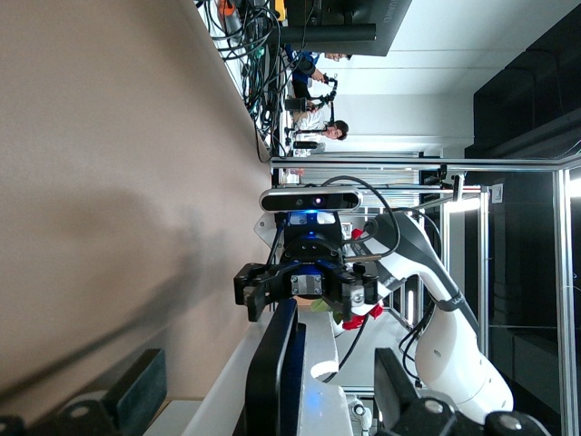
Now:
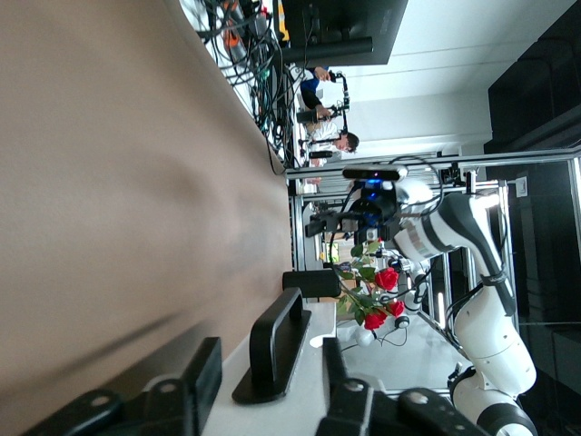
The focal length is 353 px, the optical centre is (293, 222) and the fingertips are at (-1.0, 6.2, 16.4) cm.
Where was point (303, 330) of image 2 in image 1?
[300, 353]
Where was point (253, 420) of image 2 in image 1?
out of view
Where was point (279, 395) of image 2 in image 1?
out of view
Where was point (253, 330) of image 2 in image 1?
[251, 370]
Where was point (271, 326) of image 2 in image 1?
[275, 366]
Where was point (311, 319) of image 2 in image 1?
[307, 336]
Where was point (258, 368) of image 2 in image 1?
[256, 422]
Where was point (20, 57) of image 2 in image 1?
out of view
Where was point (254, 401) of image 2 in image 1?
out of view
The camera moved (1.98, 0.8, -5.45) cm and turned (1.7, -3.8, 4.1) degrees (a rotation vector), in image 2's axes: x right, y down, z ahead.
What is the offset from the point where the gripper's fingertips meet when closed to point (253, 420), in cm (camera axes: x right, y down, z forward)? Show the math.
Match in image 1: out of view, so can't triangulate
Estimated depth ≈ 17.4 cm
Right of the camera = (x - centre x) · depth / focal length = (253 - 293) · 17.4 / 353 = -2.0 cm
Down from the camera = (y - centre y) · depth / focal length = (420 - 222) · 17.4 / 353 = 9.8 cm
Offset = (right, down, depth) - fingertips = (-2.0, 9.8, 17.4) - (-1.0, 6.2, 16.4) = (-1.0, 3.6, 1.0) cm
Between the fingers? no
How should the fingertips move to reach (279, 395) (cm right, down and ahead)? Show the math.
Match in image 1: out of view, so can't triangulate
Estimated depth ≈ 18.7 cm
Right of the camera = (x - centre x) · depth / focal length = (279 - 293) · 18.7 / 353 = -0.7 cm
Down from the camera = (y - centre y) · depth / focal length = (395 - 222) · 18.7 / 353 = 9.2 cm
Offset = (right, down, depth) - fingertips = (-0.7, 9.2, 18.7) - (-1.0, 6.2, 16.4) = (0.3, 3.0, 2.3) cm
Between the fingers? no
